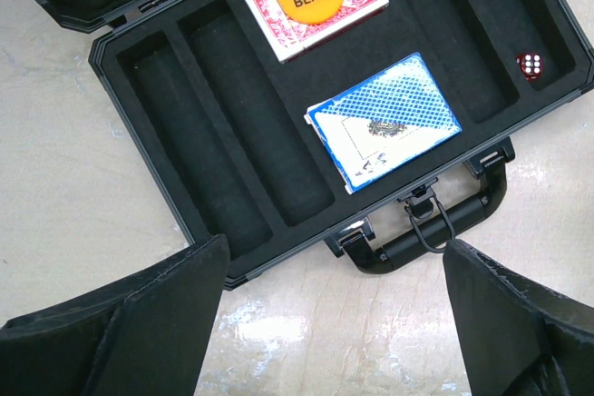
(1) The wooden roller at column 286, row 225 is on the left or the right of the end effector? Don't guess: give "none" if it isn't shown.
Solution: none
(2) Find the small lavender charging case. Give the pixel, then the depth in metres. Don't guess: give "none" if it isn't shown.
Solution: none
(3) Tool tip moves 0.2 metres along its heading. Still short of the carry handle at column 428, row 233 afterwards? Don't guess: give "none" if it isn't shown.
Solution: nope
